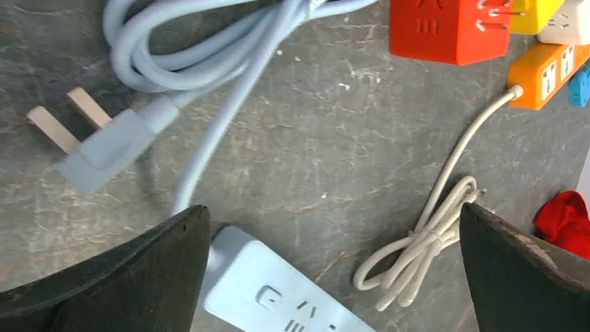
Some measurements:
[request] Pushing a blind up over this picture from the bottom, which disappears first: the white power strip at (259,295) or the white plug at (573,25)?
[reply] The white power strip.
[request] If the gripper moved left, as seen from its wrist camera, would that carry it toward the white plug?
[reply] No.
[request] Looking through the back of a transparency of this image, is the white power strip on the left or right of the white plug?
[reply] Right.
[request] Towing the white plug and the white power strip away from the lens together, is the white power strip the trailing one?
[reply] Yes.
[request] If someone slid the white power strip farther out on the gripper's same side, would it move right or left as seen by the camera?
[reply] Left.
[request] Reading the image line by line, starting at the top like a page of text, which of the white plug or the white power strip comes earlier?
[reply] The white plug.
